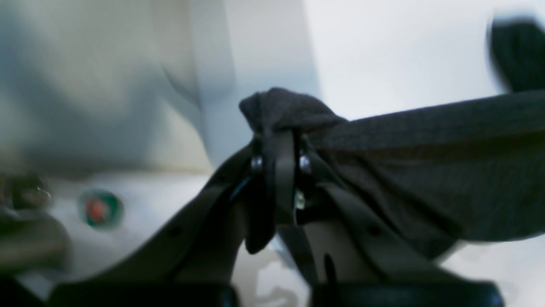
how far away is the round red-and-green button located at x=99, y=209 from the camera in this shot 39.8 cm
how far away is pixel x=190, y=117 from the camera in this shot 35.4 cm
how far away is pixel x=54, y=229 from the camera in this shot 40.6 cm
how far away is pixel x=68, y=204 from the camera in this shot 41.8 cm
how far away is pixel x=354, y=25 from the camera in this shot 30.3 cm
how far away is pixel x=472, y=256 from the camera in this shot 24.8 cm
